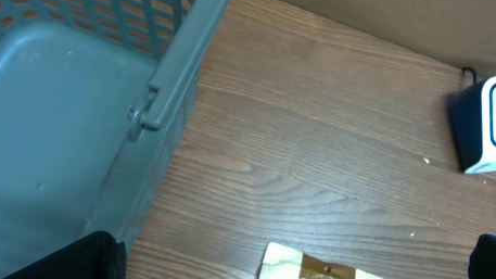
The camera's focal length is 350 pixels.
Q: In a left-to-right scan of the image, is the grey basket @ (x=81, y=12) met after or before the midpoint?
A: before
Q: If this image were projected onto a see-through screen, is the grey basket @ (x=81, y=12) on the left or right for viewers on the projector's side?
A: left
